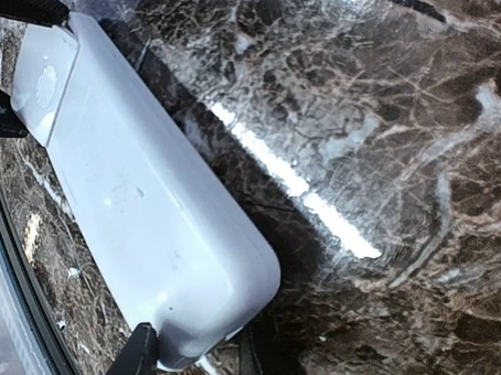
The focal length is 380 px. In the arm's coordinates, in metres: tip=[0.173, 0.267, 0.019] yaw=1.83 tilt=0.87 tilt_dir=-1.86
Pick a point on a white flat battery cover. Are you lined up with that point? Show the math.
White flat battery cover: at (45, 85)
Going straight down, the gripper lands at: (200, 339)
Error right in the picture: about -0.075 m
Error up in the picture: about 0.075 m
Picture right, in the arm's axes = (cos(yaw), sin(yaw)) = (cos(1.83), sin(1.83)) = (-0.256, 0.967)
Picture up, in the arm's axes = (-sin(yaw), cos(yaw)) = (-0.967, -0.256)
Move = error right * picture right + error up * picture up = -0.075 * (-0.256, 0.967) + 0.075 * (-0.967, -0.256) = (-0.053, -0.092) m
Goal = tip + move = (0.173, 0.267) + (-0.053, -0.092) = (0.120, 0.175) m
Distance to move = sqrt((-0.053)^2 + (-0.092)^2) = 0.106 m
Lined up (within 0.02 m)? 0.106 >= 0.02, so no
